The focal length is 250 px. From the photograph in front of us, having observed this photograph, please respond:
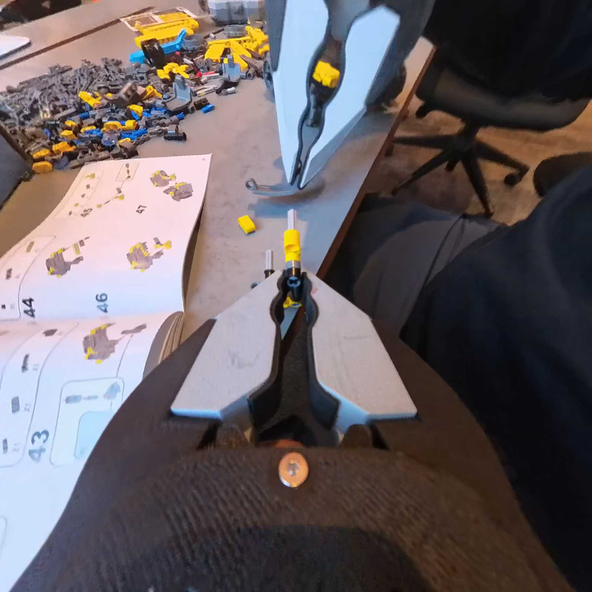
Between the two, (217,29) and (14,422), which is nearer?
(14,422)

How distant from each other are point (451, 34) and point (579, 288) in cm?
28.8

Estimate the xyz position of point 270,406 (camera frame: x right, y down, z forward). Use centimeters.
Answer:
(-0.8, 3.3, 7.4)

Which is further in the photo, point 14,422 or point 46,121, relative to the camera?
point 46,121

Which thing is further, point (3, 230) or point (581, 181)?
point (3, 230)

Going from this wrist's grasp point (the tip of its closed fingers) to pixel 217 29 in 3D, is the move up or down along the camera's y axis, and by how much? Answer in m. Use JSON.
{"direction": "up", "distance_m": 0.465}

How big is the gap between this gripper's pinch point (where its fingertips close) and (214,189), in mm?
134

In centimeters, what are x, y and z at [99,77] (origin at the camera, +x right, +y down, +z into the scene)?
(-26.0, -28.8, 32.8)

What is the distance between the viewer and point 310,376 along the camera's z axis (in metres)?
0.074

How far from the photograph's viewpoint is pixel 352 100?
15.5cm

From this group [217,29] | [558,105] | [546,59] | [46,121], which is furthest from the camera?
[558,105]

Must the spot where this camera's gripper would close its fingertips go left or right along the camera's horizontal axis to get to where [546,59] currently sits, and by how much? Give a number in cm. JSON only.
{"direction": "right", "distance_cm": 24.6}

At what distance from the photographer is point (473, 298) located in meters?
0.168

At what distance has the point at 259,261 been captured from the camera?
18.4 centimetres

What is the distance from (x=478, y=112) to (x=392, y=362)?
1105mm

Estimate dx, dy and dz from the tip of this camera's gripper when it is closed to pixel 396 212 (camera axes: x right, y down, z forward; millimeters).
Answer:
(135, -98, 183)

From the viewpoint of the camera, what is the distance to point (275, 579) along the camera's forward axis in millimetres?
38

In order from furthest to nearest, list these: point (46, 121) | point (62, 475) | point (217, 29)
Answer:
1. point (217, 29)
2. point (46, 121)
3. point (62, 475)

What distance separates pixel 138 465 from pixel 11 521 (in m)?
0.107

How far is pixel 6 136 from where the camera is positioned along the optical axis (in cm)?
22.6

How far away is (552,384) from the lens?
4.48 inches

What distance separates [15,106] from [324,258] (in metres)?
0.420

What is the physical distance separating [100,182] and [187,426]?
270mm

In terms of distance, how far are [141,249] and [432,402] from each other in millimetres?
191

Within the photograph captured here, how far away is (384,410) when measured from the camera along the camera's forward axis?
6.4 centimetres

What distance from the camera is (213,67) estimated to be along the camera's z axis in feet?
1.143

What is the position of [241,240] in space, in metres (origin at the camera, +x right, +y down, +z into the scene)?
(-0.043, -0.044, 0.194)
